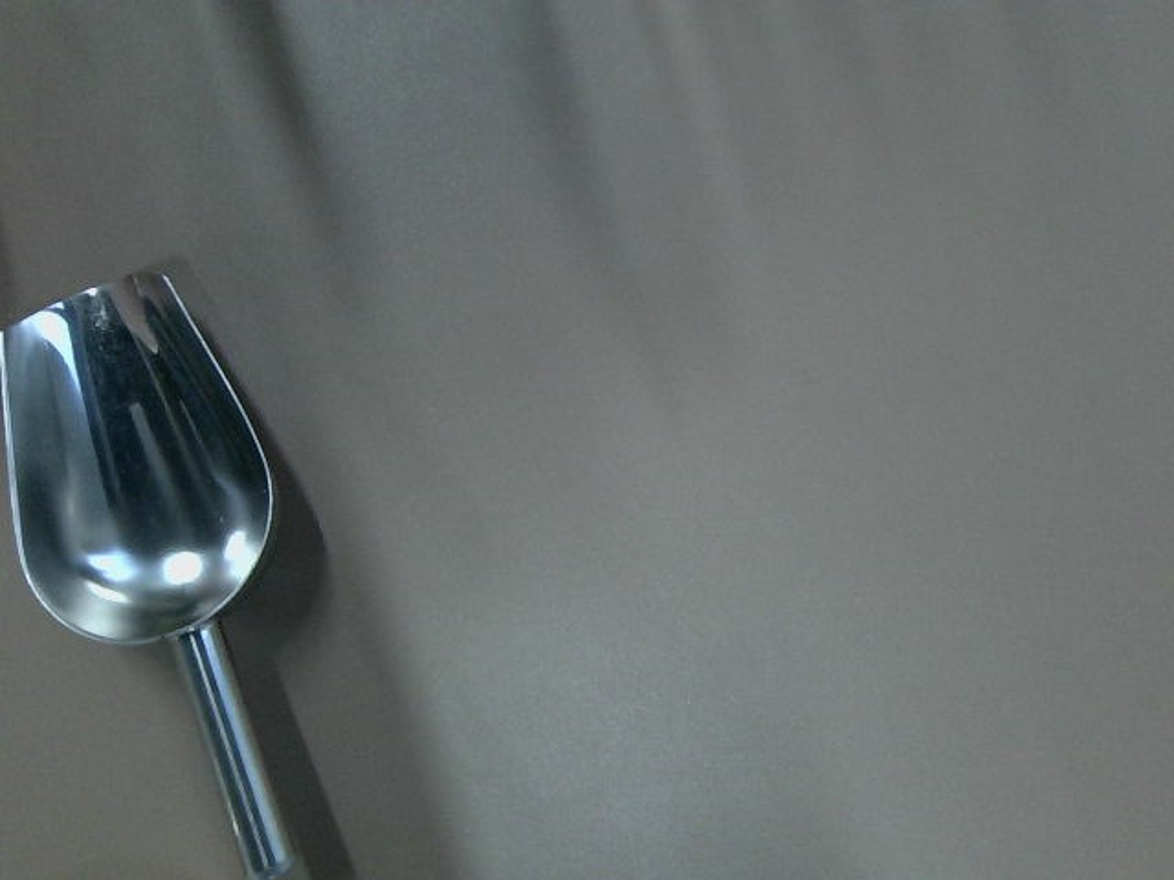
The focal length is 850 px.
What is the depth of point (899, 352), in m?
0.38
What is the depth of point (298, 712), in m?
0.37
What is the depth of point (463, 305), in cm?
36.5
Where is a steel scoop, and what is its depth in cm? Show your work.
Position in the image: (136, 477)
Endpoints: (34, 592), (257, 571)
Span in the image = sqrt((257 - 34)**2 + (592 - 571)**2) = 224 px
Actual span ~ 8.3 cm
Distance from the camera = focal length * actual span / span in the image = 850 * 8.3 / 224 = 31.5 cm
